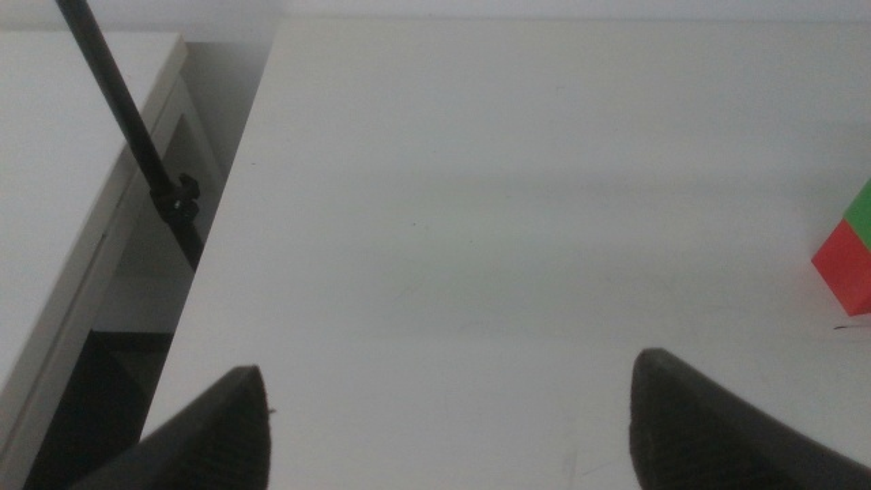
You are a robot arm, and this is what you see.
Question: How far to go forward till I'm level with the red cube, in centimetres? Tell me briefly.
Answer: Close to 27.4 cm.

